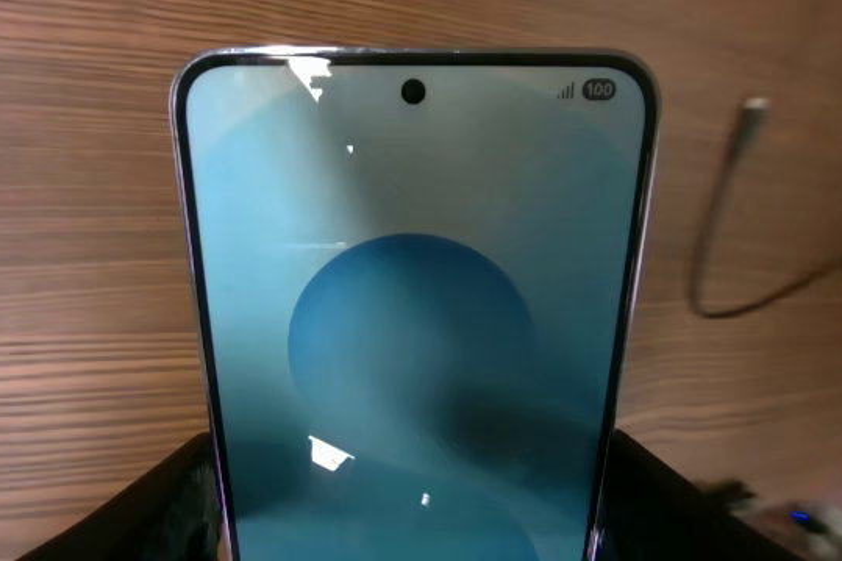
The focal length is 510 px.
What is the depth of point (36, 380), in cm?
23.6
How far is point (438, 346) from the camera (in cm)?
8.7
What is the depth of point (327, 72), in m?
0.075
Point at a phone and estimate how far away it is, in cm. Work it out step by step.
Position in the image: (414, 183)
Edges: (197, 303), (631, 303)
Apparent span = 631 - 197 = 434 px
Physical span ≈ 7.3 cm
Distance from the camera = focal length · physical span / apparent span = 510 · 7.3 / 434 = 8.6 cm
